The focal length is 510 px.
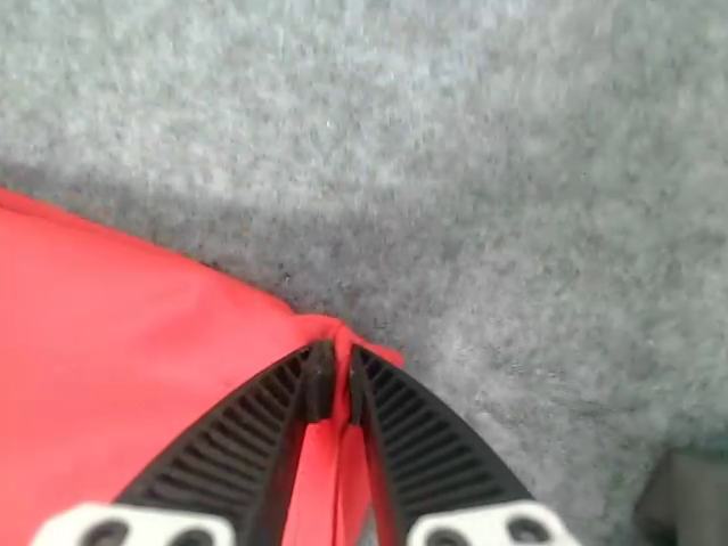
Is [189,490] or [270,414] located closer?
[189,490]

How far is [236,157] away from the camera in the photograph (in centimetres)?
16.1

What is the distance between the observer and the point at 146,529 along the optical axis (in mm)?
72

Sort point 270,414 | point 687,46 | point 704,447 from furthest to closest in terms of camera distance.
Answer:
point 704,447, point 687,46, point 270,414

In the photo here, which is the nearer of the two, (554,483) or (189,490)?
(189,490)

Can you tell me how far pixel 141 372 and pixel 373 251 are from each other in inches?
3.16

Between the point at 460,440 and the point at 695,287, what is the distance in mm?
120

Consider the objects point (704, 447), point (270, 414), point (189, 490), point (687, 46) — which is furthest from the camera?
point (704, 447)

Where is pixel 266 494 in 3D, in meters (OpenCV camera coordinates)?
(-0.016, 0.036, 0.085)

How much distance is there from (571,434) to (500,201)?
0.09 metres

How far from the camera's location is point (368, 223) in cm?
16.5

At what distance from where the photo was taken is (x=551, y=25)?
0.15 m

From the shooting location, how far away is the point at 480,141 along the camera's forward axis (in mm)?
160

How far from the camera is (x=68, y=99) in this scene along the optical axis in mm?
158

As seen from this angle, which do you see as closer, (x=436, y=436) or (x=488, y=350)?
(x=436, y=436)

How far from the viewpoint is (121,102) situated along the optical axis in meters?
0.16

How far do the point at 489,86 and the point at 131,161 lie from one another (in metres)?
0.11

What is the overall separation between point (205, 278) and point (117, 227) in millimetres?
38

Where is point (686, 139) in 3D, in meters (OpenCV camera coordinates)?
(0.101, -0.042, 0.160)

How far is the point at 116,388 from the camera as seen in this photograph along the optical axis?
16.0cm

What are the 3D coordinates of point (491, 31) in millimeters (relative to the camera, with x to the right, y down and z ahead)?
(38, -73, 154)

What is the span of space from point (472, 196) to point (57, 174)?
5.12 inches

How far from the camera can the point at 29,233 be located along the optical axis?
0.507 ft
